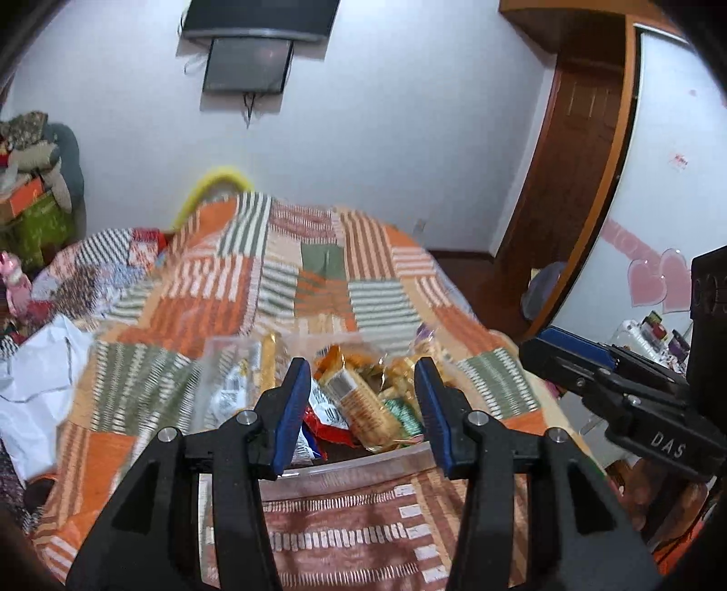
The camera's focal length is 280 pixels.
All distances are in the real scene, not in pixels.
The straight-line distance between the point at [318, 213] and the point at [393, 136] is 1.008 m.
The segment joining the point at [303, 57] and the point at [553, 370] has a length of 1.533 m.
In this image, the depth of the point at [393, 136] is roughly 1.432 m.
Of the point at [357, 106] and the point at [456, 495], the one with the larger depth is the point at [357, 106].
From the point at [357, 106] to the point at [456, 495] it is 1.593 m.
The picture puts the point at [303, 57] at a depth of 0.983 m.
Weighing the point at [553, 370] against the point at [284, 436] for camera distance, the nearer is the point at [284, 436].
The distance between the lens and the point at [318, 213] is 0.756 m.
